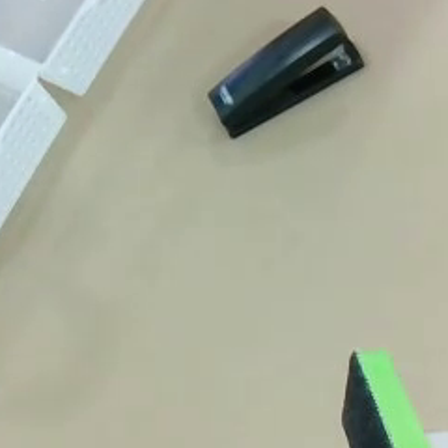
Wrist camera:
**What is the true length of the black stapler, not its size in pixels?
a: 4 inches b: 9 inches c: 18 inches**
a

